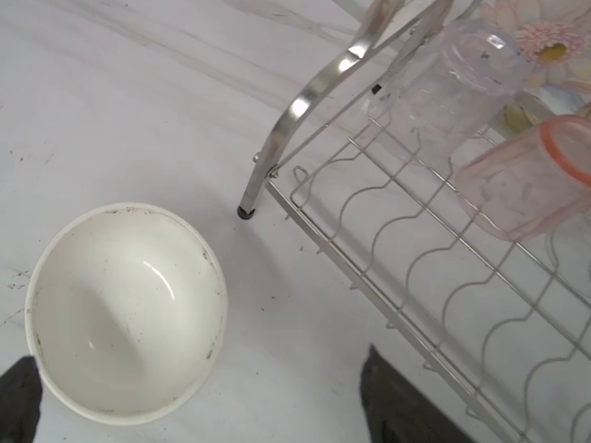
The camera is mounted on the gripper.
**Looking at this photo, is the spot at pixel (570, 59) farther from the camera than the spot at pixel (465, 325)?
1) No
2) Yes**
2) Yes

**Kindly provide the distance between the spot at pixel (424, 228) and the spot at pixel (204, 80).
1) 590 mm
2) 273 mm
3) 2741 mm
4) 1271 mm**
2) 273 mm

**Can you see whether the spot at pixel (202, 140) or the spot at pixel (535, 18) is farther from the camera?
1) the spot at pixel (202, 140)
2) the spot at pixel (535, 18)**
2) the spot at pixel (535, 18)

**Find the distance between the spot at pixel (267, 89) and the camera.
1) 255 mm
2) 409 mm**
2) 409 mm

